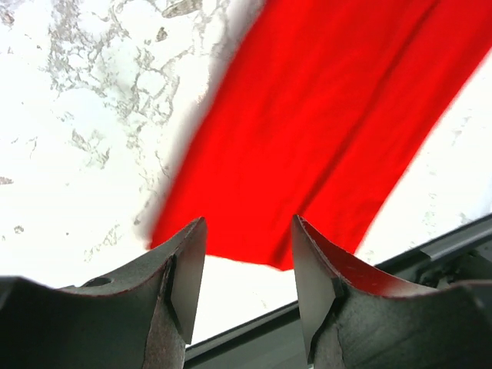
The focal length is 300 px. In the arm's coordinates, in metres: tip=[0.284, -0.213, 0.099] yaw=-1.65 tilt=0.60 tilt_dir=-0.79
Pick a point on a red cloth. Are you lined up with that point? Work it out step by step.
Red cloth: at (335, 88)
Spot straight below the gripper: (200, 167)
Error right in the image ≈ 0.112 m
Error up in the image ≈ 0.049 m
Image right, in the arm's axes = (cos(yaw), sin(yaw)) = (cos(-1.65), sin(-1.65)) = (-0.079, -0.997)
Image up, in the arm's axes = (-sin(yaw), cos(yaw)) = (0.997, -0.079)
Move = error right * image right + error up * image up = 0.112 * (-0.079, -0.997) + 0.049 * (0.997, -0.079) = (0.040, -0.116) m
Target = tip + move = (0.284, -0.213) + (0.040, -0.116) = (0.324, -0.329) m
Length of the move = sqrt(0.040^2 + (-0.116)^2) = 0.123 m
Lined up (within 0.02 m)? 0.123 >= 0.02, so no
